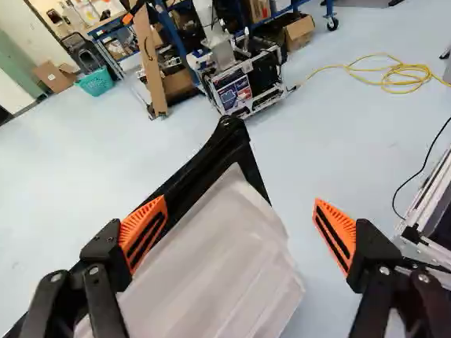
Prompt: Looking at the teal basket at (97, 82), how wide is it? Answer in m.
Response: 0.476 meters

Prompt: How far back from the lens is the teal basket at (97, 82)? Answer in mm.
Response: 3198 millimeters

